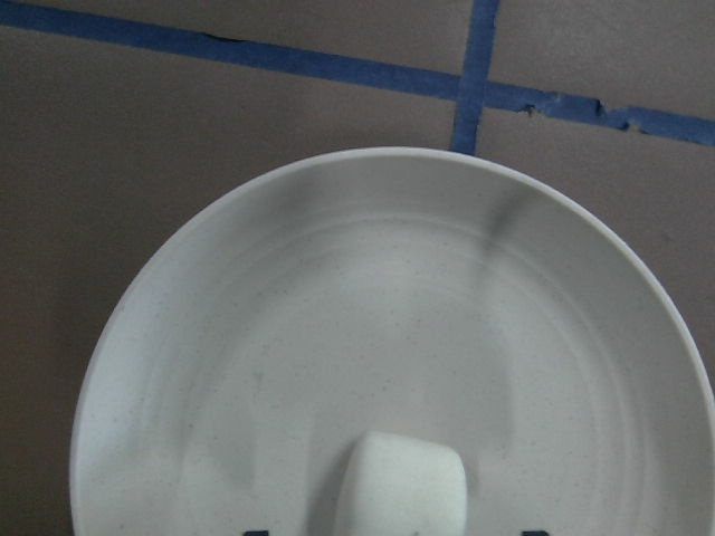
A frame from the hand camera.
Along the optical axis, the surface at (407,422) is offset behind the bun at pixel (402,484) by 2.9 centimetres.
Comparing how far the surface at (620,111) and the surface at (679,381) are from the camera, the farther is the surface at (620,111).
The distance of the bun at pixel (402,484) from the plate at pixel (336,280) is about 7.0 centimetres.
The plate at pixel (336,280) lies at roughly 18.3 centimetres from the camera.
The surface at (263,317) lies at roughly 18.2 centimetres from the camera.
